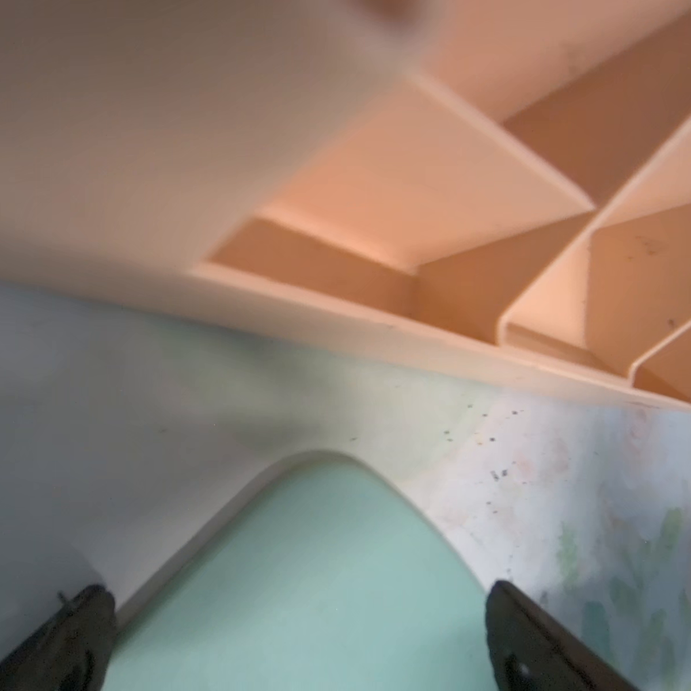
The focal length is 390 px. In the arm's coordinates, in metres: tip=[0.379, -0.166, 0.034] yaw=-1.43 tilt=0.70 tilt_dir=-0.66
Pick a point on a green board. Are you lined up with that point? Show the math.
Green board: at (330, 593)
Spot straight below the gripper: (267, 540)
Offset right in the picture: about 0.022 m
Offset up in the picture: about -0.021 m
Picture right, in the arm's axes = (cos(yaw), sin(yaw)) = (cos(-1.43), sin(-1.43)) = (0.140, -0.990)
Picture up, in the arm's axes = (-sin(yaw), cos(yaw)) = (0.990, 0.140)
Move = offset right * picture right + offset up * picture up = 0.022 * (0.140, -0.990) + (-0.021) * (0.990, 0.140) = (-0.018, -0.025) m
Target = tip + move = (0.379, -0.166) + (-0.018, -0.025) = (0.361, -0.191) m
Distance to move = sqrt((-0.018)^2 + (-0.025)^2) = 0.031 m
Lined up (within 0.02 m)? 0.031 >= 0.02, so no
